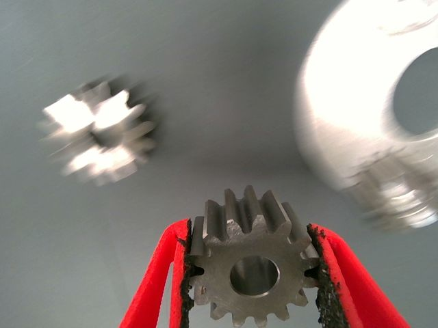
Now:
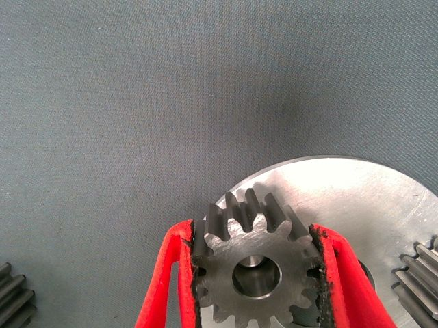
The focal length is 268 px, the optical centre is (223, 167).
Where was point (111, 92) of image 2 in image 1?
out of view
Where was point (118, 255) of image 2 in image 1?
[236, 62]
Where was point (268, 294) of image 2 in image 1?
moved
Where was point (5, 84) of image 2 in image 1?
out of view
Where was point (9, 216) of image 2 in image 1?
[126, 24]
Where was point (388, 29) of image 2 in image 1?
out of view
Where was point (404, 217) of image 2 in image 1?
out of view
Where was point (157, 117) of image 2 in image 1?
out of view
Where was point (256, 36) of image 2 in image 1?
out of view
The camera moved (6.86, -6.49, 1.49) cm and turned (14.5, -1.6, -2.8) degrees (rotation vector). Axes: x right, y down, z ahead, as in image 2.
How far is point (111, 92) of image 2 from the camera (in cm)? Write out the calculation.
Match in image 1: out of view, so can't triangulate
Depth by eye ≈ 12.3 cm
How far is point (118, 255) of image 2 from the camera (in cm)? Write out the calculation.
Match in image 1: (236, 62)
Lens distortion: small
Without the rotation = (236, 62) rotated by (-14.5, 1.6, 2.8) degrees = (246, 135)
Parallax in x = 246 − 118 = 128 px
Pixels from centre = 246 − 223 = 23 px
Depth = (focal length × move right − pixels from centre × move ahead) ÷ parallax = (268 × 6.86 − 23 × 1.49) ÷ 128 = (1838.48 − 34.27) ÷ 128 = 1804.21 ÷ 128 = 14.1 cm
